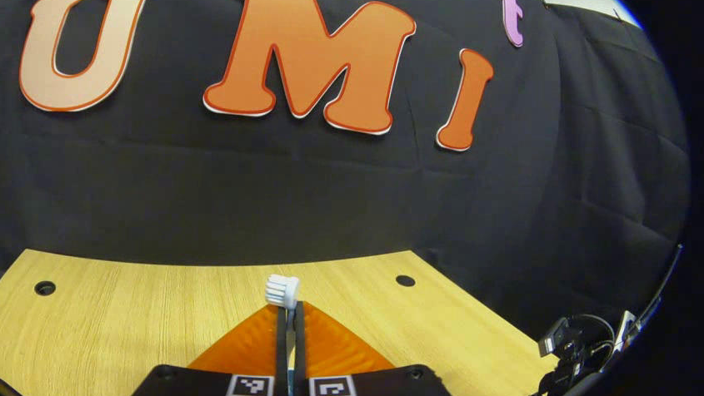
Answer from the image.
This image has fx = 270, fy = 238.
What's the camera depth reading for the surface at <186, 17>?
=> around 26.3 cm
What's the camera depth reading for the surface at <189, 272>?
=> around 47.4 cm
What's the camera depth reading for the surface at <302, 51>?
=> around 39.3 cm
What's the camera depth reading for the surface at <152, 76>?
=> around 28.6 cm
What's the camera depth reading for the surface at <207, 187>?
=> around 42.6 cm
